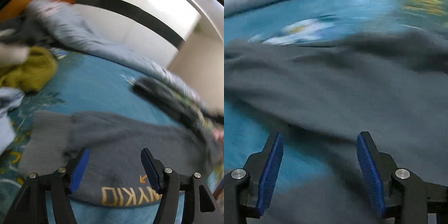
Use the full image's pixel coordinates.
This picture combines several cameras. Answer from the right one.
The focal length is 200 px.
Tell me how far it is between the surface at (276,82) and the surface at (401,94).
16 cm
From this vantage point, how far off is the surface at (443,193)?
7 cm
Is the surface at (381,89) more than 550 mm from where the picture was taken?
No
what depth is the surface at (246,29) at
41 cm
